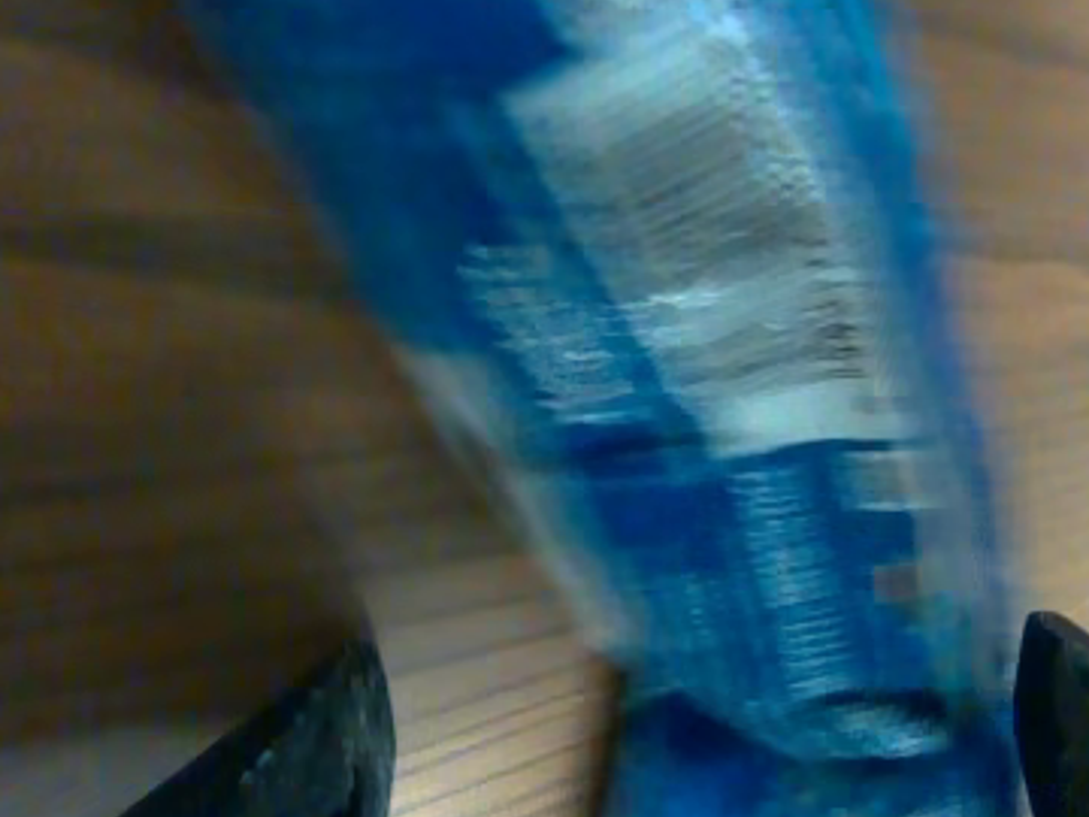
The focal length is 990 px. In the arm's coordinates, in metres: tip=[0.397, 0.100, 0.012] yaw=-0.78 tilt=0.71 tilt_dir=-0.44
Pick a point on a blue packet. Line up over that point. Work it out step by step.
Blue packet: at (542, 22)
Spot straight below the gripper: (555, 635)
Gap right in the picture ~ -0.012 m
Gap up in the picture ~ 0.063 m
Picture right, in the arm's axes = (cos(yaw), sin(yaw)) = (cos(-0.78), sin(-0.78)) = (0.711, -0.703)
Picture up, in the arm's axes = (-sin(yaw), cos(yaw)) = (0.703, 0.711)
Move = gap right * picture right + gap up * picture up = -0.012 * (0.711, -0.703) + 0.063 * (0.703, 0.711) = (0.036, 0.053) m
Goal = tip + move = (0.397, 0.100) + (0.036, 0.053) = (0.433, 0.153) m
Distance to move = sqrt(0.036**2 + 0.053**2) = 0.064 m
Lined up before moving (within 0.02 m)? 0.064 >= 0.02, so no
